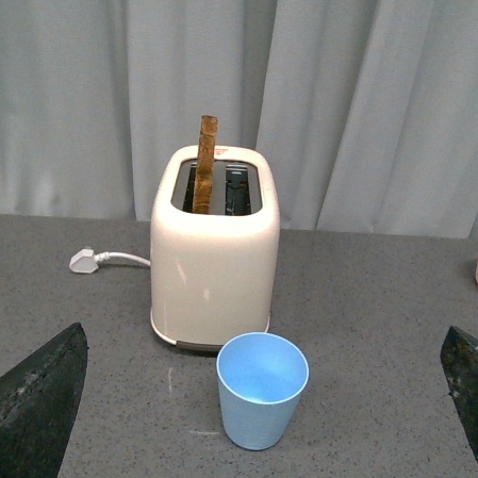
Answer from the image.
(1) whats the distance to the toaster at (214, 260) from the gripper fingers
Use a full sentence.
Solution: The toaster at (214, 260) sits 0.299m from the gripper's fingertips.
